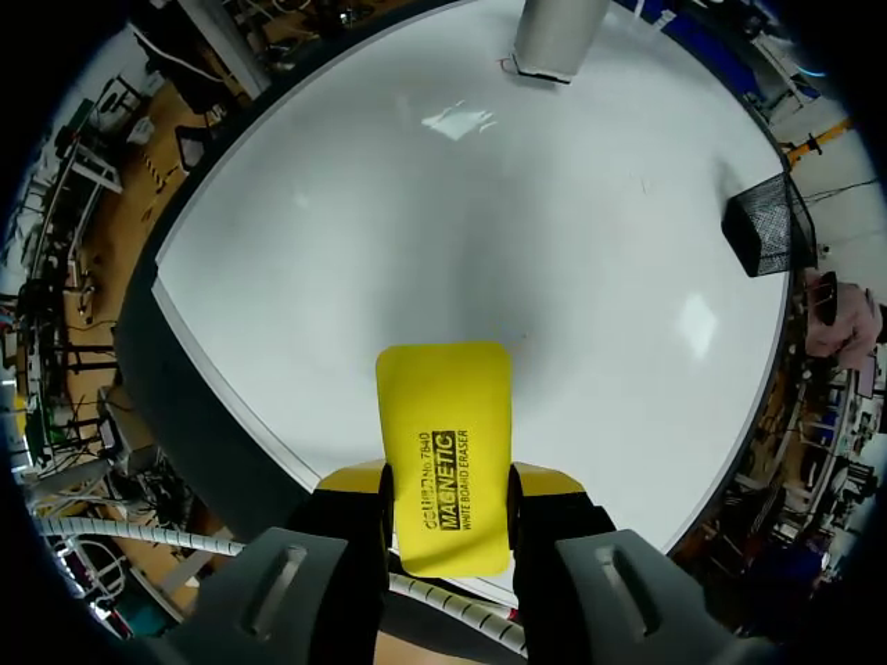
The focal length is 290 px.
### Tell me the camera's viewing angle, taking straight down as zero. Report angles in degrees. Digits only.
2

